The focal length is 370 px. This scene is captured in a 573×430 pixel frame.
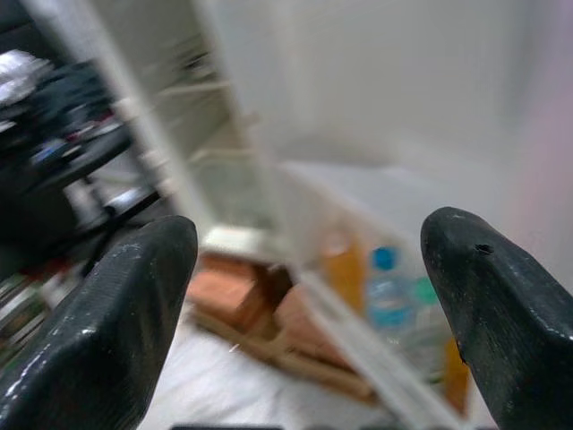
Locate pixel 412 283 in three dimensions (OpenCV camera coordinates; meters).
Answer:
(0.131, 0.074, 0.382)

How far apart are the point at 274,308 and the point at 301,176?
2.106 ft

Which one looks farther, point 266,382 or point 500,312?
point 266,382

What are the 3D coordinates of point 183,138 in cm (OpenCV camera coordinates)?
(-24.5, -17.4, 83.8)

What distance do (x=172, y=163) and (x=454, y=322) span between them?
31.97 inches

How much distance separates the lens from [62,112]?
3.539ft

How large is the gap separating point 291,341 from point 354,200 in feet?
1.819

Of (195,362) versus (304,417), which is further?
(195,362)

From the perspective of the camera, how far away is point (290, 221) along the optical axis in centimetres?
52.2

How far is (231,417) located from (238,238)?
0.404 m

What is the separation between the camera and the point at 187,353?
3.132 feet

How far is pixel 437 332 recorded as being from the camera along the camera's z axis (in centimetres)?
37.0

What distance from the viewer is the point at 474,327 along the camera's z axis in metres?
0.076

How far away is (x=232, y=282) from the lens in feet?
3.066

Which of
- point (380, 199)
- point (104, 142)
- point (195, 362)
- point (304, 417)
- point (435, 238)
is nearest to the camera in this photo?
point (435, 238)

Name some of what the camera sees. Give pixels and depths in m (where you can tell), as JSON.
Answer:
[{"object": "blue-capped water bottle", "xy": [391, 292]}, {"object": "orange bottle", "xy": [340, 264], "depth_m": 0.512}]

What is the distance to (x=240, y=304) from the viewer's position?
0.881 metres

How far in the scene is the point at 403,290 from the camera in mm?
396
